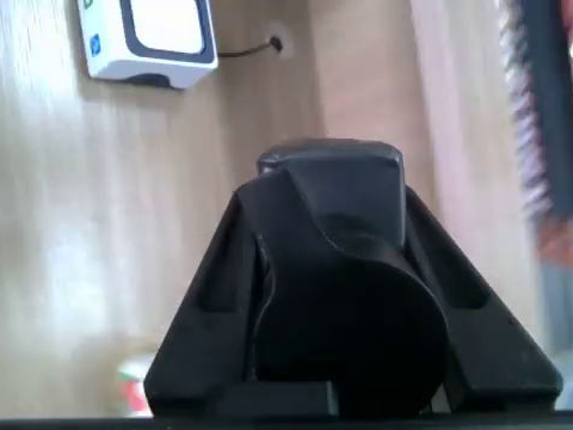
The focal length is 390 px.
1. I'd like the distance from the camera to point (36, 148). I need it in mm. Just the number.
338
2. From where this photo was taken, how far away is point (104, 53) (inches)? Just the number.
13.8
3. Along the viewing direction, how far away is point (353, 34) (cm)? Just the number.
58.1
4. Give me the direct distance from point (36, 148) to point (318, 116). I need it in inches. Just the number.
15.5
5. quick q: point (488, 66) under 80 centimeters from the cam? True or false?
True
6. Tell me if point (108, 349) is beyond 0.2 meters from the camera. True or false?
True
